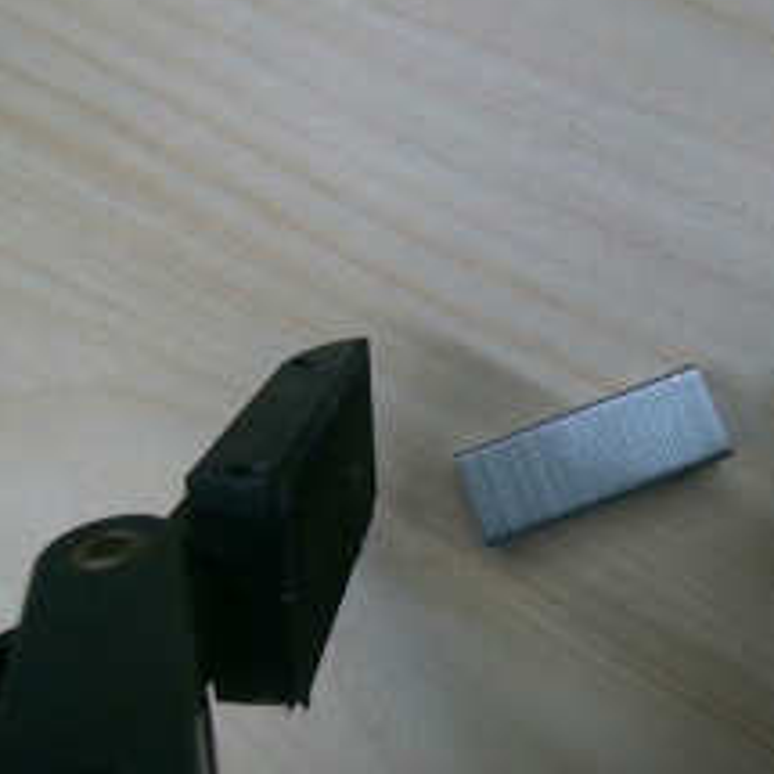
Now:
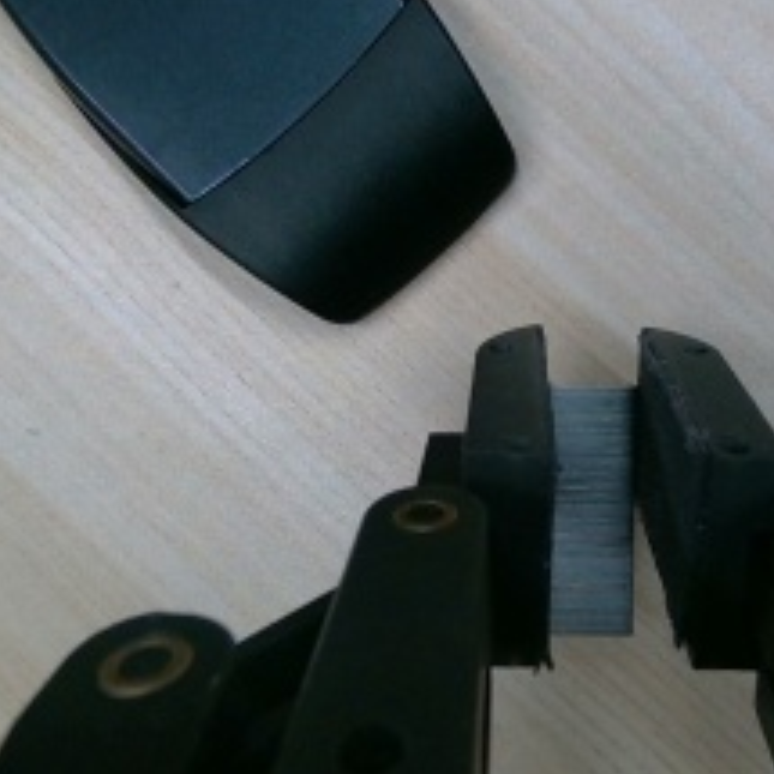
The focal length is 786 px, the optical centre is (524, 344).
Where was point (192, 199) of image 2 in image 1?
out of view
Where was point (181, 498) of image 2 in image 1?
out of view
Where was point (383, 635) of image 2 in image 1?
on the gripper
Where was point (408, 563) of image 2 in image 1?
on the gripper
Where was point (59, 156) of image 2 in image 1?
out of view
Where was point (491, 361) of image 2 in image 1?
on the gripper
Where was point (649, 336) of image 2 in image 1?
on the gripper
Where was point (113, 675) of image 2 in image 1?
on the gripper
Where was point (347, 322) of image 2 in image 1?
out of view
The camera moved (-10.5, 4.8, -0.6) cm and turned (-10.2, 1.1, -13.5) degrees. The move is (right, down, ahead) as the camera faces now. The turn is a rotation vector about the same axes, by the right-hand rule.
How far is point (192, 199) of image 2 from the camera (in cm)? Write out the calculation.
In image 1: out of view, so can't triangulate
Estimated depth ≈ 11.1 cm
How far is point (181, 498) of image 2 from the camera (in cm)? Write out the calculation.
In image 1: out of view, so can't triangulate
Estimated depth ≈ 12.5 cm
